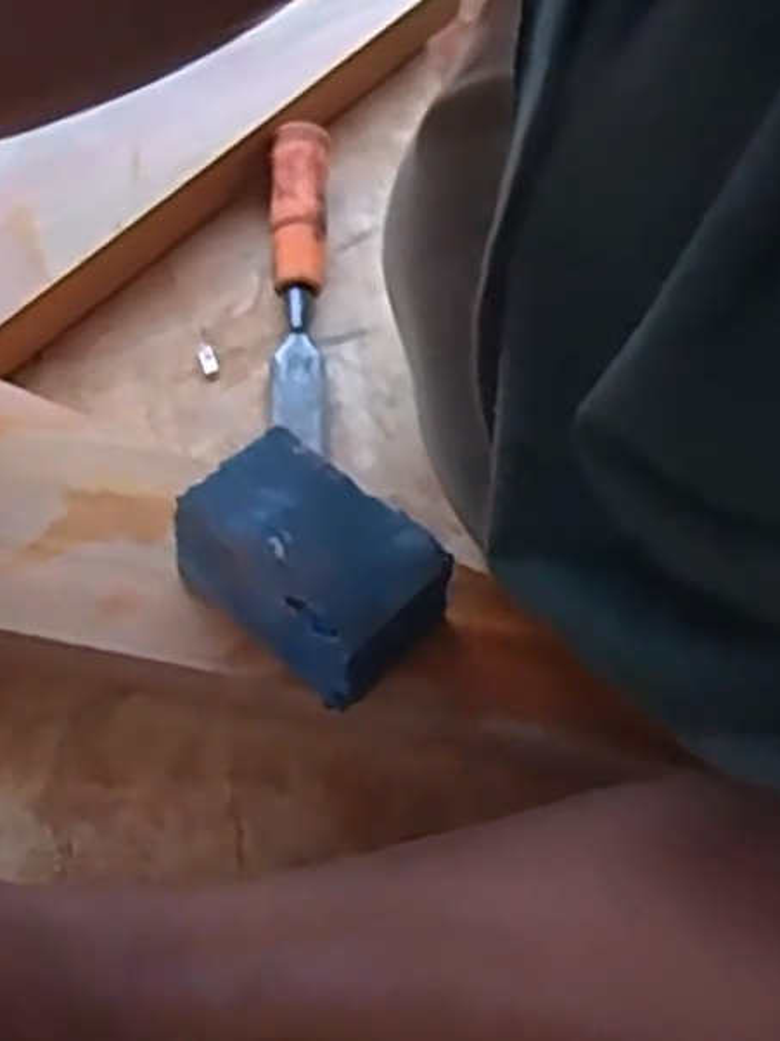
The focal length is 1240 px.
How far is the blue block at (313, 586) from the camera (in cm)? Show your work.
Endpoints: (208, 474), (413, 647)
Actual size ≈ 9.5 cm
Apparent size = √((413 - 208)² + (647 - 474)²) = 268 px
Distance = focal length · actual size / apparent size = 1240 · 9.5 / 268 = 44.0 cm
